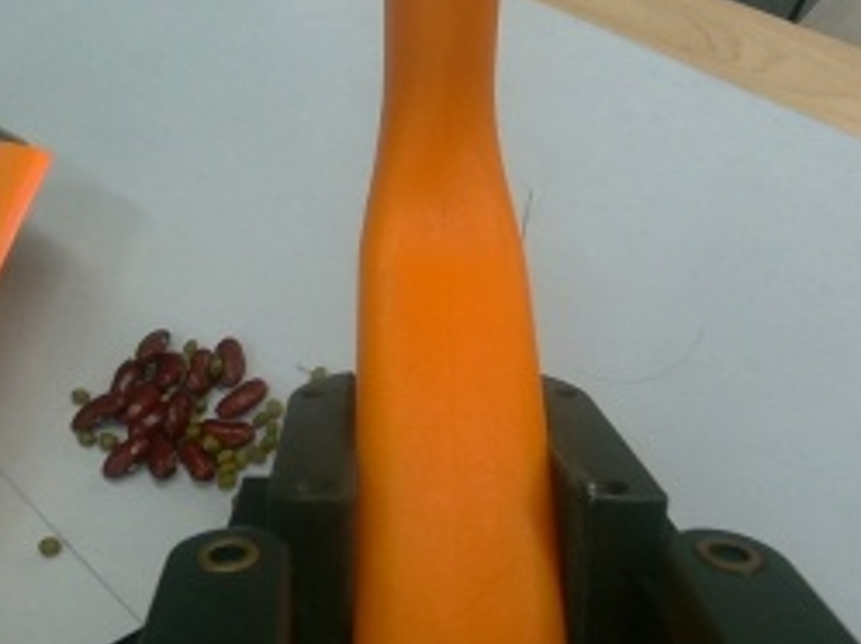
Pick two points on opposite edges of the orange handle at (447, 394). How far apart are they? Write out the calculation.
Physical size ≈ 2.2 cm
Endpoints: (361, 394), (541, 394)
Size in pixels = 541 − 361 = 180 px
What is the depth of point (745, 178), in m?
0.27
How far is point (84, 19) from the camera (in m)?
0.33
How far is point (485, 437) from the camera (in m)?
0.09
